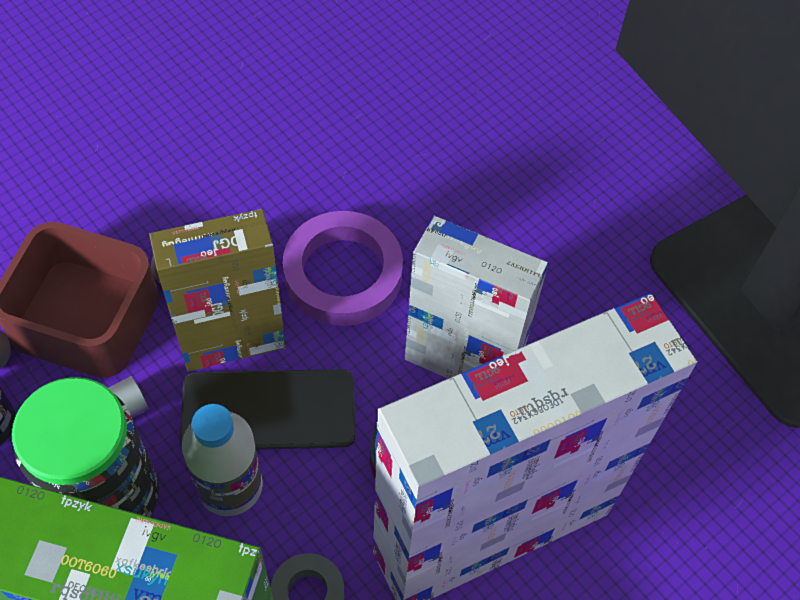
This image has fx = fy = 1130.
- Which is closer: the bin at (77, 299), the jar at (84, 446)?
a. the jar b. the bin
- a. the jar
- Which is closer: the box at (468, 299), pixel (44, 162)?
a. pixel (44, 162) b. the box at (468, 299)
- b. the box at (468, 299)
- Which is closer: pixel (644, 47), pixel (465, 551)?
a. pixel (644, 47) b. pixel (465, 551)
- b. pixel (465, 551)
- Estimate the distance from the camera to pixel (760, 65).
a. 42.4 centimeters b. 93.1 centimeters
- b. 93.1 centimeters
- Report the depth value at pixel (721, 294).
a. 223.4 centimeters b. 105.5 centimeters
- b. 105.5 centimeters
- Can you tell how far pixel (23, 236) is from the camera?
a. 107.4 centimeters b. 75.8 centimeters c. 53.5 centimeters
- a. 107.4 centimeters
- Let me know the depth of pixel (196, 406).
a. 49.0 centimeters b. 98.4 centimeters c. 12.1 centimeters d. 24.4 centimeters
- b. 98.4 centimeters
